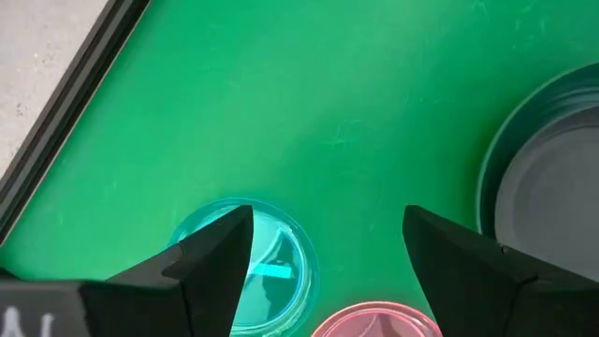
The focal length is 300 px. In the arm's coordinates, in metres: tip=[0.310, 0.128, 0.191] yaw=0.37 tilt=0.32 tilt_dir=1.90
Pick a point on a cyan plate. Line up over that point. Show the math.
Cyan plate: at (257, 275)
Spot straight below the gripper: (310, 184)
Error right in the image ≈ -0.055 m
Error up in the image ≈ -0.095 m
Image right, in the arm's axes = (cos(yaw), sin(yaw)) = (cos(0.37), sin(0.37)) = (0.932, 0.362)
Image up, in the arm's axes = (-sin(yaw), cos(yaw)) = (-0.362, 0.932)
Move = error right × image right + error up × image up = -0.055 × (0.932, 0.362) + (-0.095) × (-0.362, 0.932) = (-0.017, -0.108) m
New position = tip + move = (0.310, 0.128) + (-0.017, -0.108) = (0.293, 0.020) m
Length of the move = √((-0.017)² + (-0.108)²) = 0.109 m
Already lined up (within 0.02 m)? 0.109 ≥ 0.02, so no
